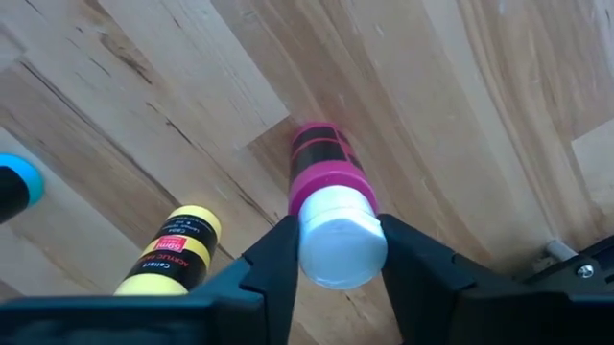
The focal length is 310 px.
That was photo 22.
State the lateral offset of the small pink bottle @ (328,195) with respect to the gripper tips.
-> 0.2 in left.
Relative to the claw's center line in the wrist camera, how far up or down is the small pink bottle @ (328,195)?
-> 0.5 in up.
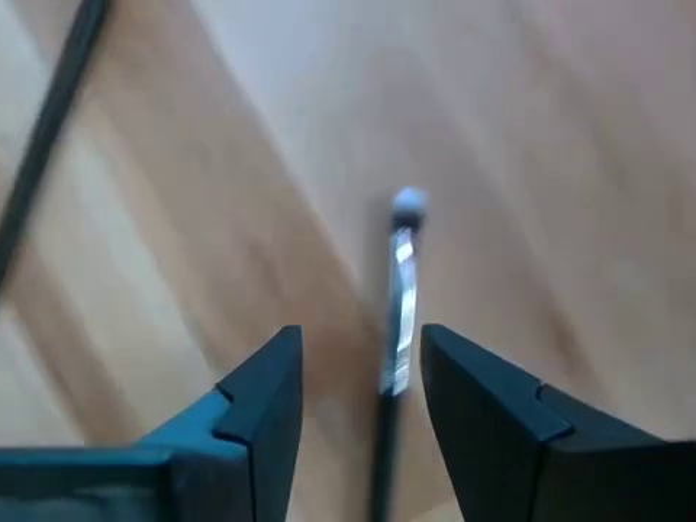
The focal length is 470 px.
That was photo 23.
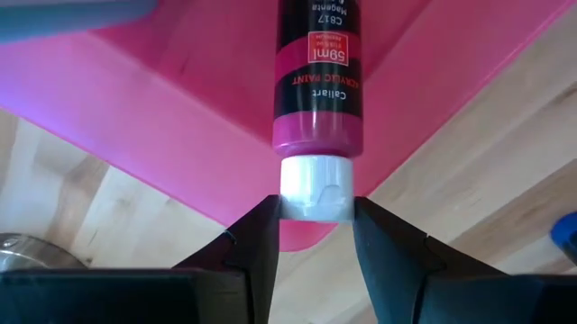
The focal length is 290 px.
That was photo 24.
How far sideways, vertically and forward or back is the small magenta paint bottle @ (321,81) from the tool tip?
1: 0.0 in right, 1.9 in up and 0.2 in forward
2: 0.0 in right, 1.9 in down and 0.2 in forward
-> 1
